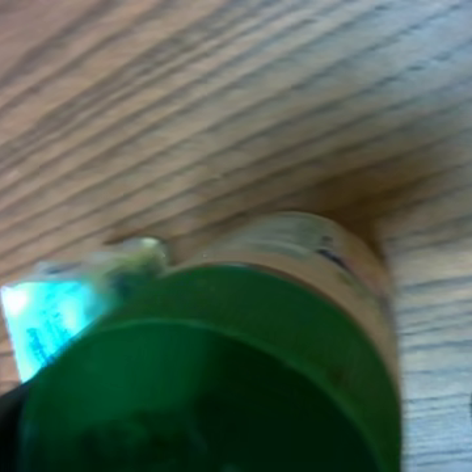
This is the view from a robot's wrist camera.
After a horizontal flip of this frame, like a selfie preview, where would the small teal packet at <53, 302> appear: right or left? Format: JSON
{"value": "right"}

If objects are stored in an array ordered by image column, with index 0 at the left, which gets index 0: the green-lidded jar or the small teal packet at <53, 302>? Format: JSON
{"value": "the small teal packet"}

Making a collage where they overlap and the real depth order is kept, which of the green-lidded jar or the small teal packet at <53, 302> goes behind? Format: JSON
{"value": "the small teal packet"}

If a depth map placed the small teal packet at <53, 302> at the distance where the green-lidded jar really is, would the mapped distance for the small teal packet at <53, 302> be too high or too low? Format: JSON
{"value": "too low"}

